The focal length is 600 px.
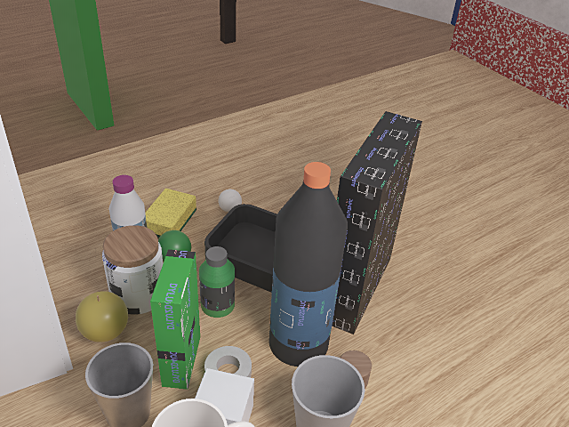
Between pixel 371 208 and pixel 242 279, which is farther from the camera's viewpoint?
pixel 242 279

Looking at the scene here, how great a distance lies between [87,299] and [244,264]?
24.1 centimetres

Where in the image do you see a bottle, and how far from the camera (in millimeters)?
(217,284), 860 millimeters

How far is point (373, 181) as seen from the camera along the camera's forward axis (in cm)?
73.1

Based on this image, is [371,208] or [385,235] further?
[385,235]

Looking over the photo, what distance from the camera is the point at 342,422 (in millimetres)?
690

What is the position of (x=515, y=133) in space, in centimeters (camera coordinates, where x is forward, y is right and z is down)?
(136.5, 52.6, -18.2)

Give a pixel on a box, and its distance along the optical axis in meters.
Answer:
(372, 212), 0.745 meters

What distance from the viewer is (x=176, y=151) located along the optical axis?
1239 millimetres

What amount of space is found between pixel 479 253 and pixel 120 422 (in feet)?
2.15

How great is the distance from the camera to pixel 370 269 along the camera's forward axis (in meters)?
0.84

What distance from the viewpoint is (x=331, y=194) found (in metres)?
0.70

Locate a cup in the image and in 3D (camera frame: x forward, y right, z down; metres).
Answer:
(119, 379), at (0.773, -0.213, 0.214)

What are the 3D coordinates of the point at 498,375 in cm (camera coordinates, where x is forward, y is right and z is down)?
(85.2, 30.4, 23.1)

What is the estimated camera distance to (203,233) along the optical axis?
1050 mm

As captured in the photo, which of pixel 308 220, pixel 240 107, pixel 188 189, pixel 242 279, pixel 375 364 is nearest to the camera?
pixel 308 220

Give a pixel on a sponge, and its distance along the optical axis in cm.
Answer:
(170,212), 103.7 cm

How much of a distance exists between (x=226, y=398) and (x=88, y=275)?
0.36 meters

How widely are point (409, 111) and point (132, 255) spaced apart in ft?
2.71

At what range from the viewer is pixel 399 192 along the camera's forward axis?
86.5cm

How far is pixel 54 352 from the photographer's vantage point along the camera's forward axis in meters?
0.78
